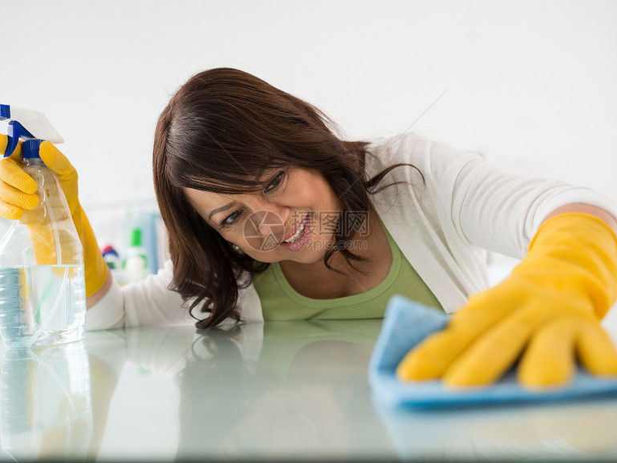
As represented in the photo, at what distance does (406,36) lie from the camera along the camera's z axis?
1456mm

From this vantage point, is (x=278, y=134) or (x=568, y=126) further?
(x=568, y=126)

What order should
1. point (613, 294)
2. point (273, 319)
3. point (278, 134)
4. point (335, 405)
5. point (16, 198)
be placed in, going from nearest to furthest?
1. point (335, 405)
2. point (613, 294)
3. point (16, 198)
4. point (278, 134)
5. point (273, 319)

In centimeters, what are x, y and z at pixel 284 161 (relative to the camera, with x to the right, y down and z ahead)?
(-4, -11, 75)

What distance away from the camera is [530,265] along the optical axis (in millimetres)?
402

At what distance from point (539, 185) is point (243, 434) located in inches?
19.9

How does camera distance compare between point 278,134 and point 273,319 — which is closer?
point 278,134

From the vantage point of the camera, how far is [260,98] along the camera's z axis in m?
0.75

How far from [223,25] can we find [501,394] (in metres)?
1.92

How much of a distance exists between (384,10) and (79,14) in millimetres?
1205

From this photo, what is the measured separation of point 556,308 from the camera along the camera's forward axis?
0.98 feet

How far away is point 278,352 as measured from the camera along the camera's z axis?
0.51 m

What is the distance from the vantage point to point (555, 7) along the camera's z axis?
6.40ft

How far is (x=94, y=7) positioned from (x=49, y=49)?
242 millimetres

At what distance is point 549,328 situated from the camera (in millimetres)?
277

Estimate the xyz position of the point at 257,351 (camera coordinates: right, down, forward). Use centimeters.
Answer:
(-6, 13, 53)

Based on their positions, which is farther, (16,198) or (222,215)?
(222,215)

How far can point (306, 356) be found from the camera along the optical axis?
0.46 metres

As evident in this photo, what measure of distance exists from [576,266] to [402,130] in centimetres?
106

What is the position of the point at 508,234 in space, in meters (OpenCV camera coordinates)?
(0.27, 0.00, 0.66)

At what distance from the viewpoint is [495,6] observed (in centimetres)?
174

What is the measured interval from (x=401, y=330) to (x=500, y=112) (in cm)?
192

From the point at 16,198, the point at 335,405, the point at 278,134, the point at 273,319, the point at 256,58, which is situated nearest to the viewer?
the point at 335,405
